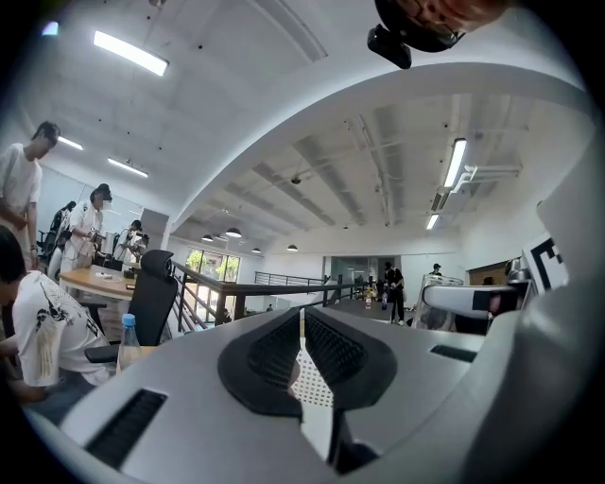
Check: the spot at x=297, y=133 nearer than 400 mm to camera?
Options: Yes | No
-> No
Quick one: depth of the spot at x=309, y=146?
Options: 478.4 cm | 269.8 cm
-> 269.8 cm
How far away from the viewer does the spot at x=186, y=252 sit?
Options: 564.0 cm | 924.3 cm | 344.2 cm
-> 564.0 cm
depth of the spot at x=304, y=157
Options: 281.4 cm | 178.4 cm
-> 281.4 cm
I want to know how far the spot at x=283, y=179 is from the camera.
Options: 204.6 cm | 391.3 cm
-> 391.3 cm
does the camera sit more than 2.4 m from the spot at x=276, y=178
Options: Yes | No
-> Yes
